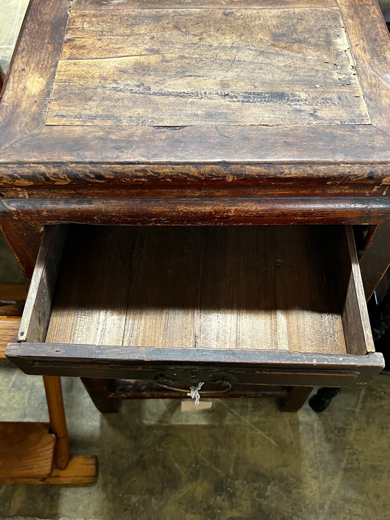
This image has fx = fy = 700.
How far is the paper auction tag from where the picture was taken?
34.3 in.
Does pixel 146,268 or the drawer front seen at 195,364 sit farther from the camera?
Pixel 146,268.
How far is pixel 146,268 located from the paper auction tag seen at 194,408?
7.3 in.
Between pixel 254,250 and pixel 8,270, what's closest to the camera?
Pixel 254,250.
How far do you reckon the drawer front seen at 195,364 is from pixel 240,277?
6.7 in.
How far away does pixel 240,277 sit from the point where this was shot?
34.3 in.
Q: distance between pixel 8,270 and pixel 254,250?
22.5 in.
